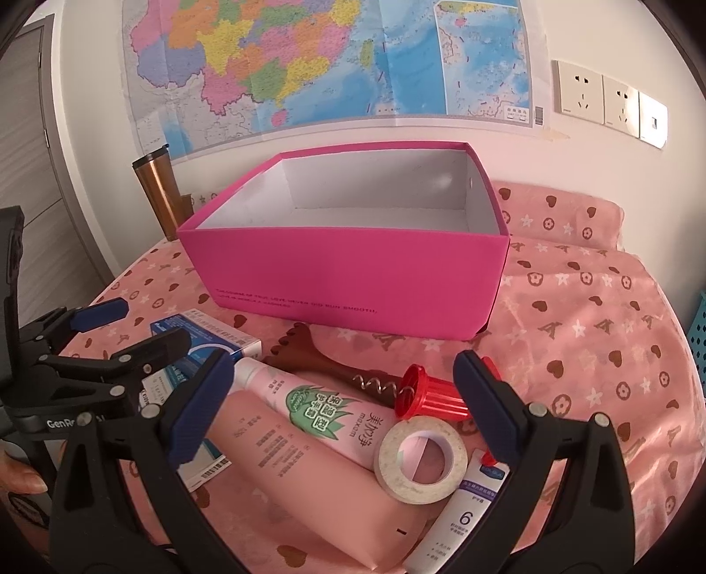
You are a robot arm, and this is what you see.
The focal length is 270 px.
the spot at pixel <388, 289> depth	197mm
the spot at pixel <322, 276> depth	208mm
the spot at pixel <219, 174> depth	520mm
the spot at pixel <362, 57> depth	299mm
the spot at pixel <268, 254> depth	210mm
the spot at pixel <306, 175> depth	411mm
